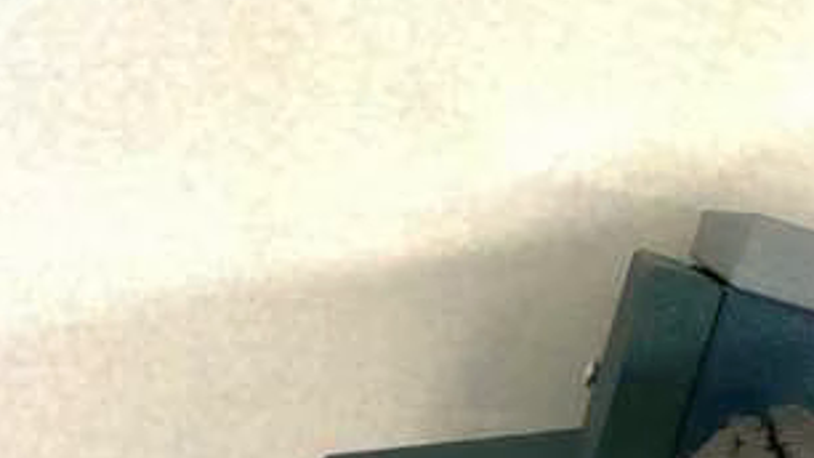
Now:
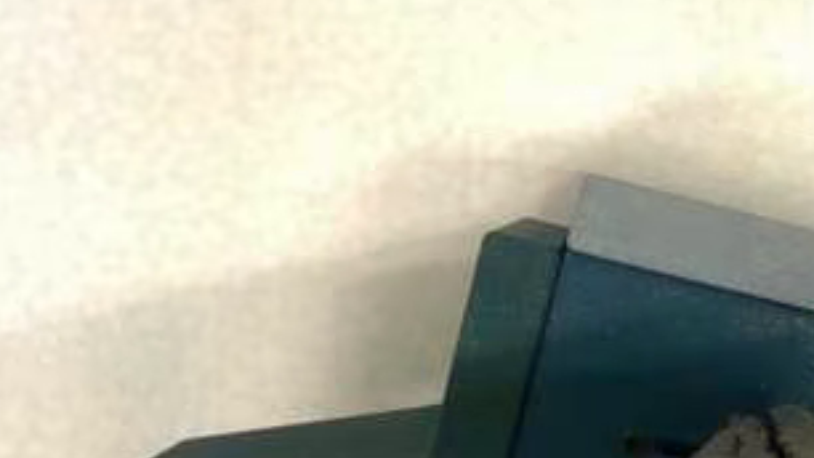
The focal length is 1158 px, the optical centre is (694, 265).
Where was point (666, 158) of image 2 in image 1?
[771, 195]
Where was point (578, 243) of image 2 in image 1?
[742, 281]
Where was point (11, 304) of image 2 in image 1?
[124, 312]
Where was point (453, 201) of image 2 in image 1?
[561, 228]
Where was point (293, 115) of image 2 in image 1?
[410, 138]
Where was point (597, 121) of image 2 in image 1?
[705, 156]
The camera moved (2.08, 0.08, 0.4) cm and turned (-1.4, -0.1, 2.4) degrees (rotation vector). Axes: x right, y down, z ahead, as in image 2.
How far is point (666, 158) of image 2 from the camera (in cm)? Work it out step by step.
Same point in image 1: (771, 195)
Lens distortion: small
With the camera's turn undone = (771, 195) rotated by (1.4, 0.1, -2.4) degrees = (770, 163)
Shift in x = 770 − 666 = 104 px
Pixels from centre = 770 − 694 = 76 px
Depth = (focal length × move right − pixels from centre × move ahead) ÷ shift = (1158 × 2.08 − 76 × 0.4) ÷ 104 = (2408.64 − 30.4) ÷ 104 = 2378.24 ÷ 104 = 22.9 cm
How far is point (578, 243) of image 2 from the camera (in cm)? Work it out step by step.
Same point in image 1: (742, 281)
Lens distortion: small
With the camera's turn undone = (742, 281) rotated by (1.4, 0.1, -2.4) degrees = (744, 251)
Shift in x = 744 − 578 = 166 px
Pixels from centre = 744 − 694 = 50 px
Depth = (focal length × move right − pixels from centre × move ahead) ÷ shift = (1158 × 2.08 − 50 × 0.4) ÷ 166 = (2408.64 − 20) ÷ 166 = 2388.64 ÷ 166 = 14.4 cm
